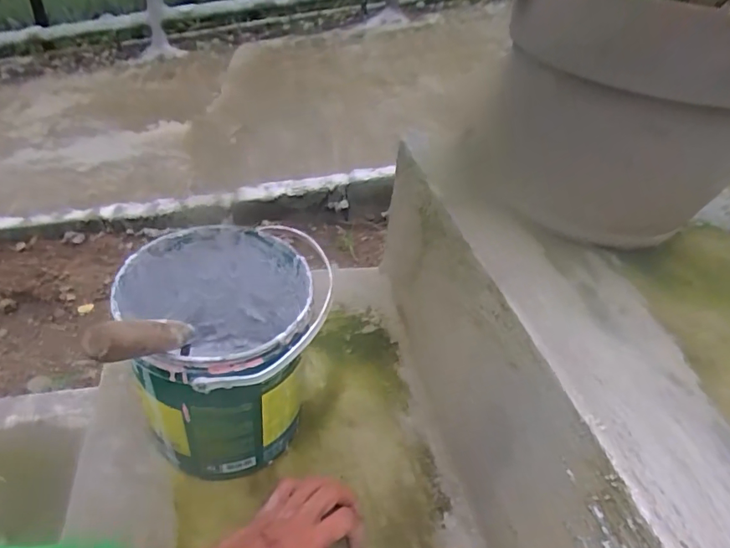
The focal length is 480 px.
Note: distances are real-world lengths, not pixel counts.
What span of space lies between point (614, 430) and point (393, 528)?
0.269 meters

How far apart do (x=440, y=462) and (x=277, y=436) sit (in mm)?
187

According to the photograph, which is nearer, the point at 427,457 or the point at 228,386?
the point at 228,386

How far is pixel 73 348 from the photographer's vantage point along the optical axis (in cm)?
131.1

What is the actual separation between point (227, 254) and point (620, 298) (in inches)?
14.97

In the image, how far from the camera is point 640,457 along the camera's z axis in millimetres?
299

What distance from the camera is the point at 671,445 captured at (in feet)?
1.011

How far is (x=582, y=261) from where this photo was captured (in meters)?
0.453

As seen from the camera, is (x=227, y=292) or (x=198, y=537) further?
(x=227, y=292)

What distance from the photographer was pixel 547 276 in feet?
1.434

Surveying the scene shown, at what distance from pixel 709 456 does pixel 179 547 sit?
44.8 cm

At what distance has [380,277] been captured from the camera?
2.400 ft

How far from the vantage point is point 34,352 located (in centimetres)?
131.7

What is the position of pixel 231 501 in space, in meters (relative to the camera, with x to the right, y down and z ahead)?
(-0.136, 0.231, 0.487)

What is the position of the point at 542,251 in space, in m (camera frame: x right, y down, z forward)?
(0.169, -0.021, 0.457)

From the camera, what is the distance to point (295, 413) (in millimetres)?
502

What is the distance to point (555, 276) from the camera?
438 millimetres

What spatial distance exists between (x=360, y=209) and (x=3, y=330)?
1.182 m

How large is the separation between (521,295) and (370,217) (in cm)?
137.7

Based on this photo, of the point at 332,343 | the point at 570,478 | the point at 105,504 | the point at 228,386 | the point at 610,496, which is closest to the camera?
the point at 610,496

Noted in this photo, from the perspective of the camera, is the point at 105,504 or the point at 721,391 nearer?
the point at 721,391

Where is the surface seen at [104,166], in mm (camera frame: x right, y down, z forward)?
(-1257, -519, 2313)

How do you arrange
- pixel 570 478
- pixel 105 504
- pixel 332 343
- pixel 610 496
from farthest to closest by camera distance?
pixel 332 343
pixel 105 504
pixel 570 478
pixel 610 496
